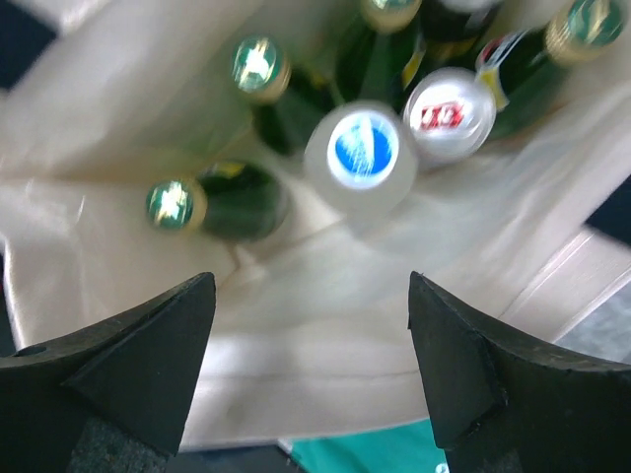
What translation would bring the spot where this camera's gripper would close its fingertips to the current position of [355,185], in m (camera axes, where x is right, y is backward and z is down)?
(0.019, -0.015, -0.039)

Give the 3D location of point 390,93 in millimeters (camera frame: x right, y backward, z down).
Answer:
(47, -266, -97)

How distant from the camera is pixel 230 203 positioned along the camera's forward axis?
243 mm

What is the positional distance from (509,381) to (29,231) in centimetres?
16.8

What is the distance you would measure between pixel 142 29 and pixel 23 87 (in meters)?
0.054

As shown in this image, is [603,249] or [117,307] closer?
[603,249]

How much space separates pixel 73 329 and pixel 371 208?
13.9 cm

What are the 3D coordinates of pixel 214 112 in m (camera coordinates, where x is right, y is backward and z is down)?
(-0.082, -0.290, -0.091)

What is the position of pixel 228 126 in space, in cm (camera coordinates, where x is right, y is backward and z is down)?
(-8.0, -32.6, -9.1)

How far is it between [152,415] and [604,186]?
0.522 feet

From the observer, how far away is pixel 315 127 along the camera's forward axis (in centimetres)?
26.3

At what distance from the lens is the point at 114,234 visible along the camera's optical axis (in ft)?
0.614

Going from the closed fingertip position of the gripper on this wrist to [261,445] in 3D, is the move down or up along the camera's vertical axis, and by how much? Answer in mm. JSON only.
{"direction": "down", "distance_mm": 201}

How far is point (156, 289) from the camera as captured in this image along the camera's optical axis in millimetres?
216

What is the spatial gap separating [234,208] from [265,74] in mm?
93

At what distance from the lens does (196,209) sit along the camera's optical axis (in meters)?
0.196

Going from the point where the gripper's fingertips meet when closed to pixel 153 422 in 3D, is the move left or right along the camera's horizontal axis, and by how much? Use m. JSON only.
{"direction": "left", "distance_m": 0.038}

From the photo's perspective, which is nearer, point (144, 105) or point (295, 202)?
point (144, 105)

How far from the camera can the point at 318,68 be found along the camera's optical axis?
318 millimetres

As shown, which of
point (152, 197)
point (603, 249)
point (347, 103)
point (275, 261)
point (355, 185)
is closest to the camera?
point (603, 249)

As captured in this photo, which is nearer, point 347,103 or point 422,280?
point 422,280

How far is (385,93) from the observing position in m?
0.266

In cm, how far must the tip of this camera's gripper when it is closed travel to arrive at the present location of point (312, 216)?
22.2

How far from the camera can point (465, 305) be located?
0.108m

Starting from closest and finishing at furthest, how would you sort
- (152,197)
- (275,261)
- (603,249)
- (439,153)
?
(603,249)
(152,197)
(439,153)
(275,261)

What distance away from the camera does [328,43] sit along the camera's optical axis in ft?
0.997

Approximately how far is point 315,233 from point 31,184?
0.753 feet
